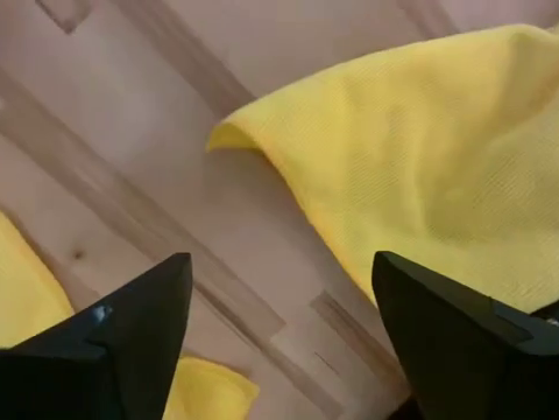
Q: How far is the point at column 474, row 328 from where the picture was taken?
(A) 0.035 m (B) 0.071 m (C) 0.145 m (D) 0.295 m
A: (B) 0.071 m
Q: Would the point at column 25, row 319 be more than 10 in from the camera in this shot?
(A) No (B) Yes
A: (A) No
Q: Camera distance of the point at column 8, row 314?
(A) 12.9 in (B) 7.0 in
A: (B) 7.0 in
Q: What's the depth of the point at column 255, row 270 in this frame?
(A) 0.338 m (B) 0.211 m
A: (B) 0.211 m
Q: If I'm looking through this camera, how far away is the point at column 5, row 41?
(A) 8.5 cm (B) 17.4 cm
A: (B) 17.4 cm
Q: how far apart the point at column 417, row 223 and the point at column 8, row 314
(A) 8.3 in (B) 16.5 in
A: (A) 8.3 in
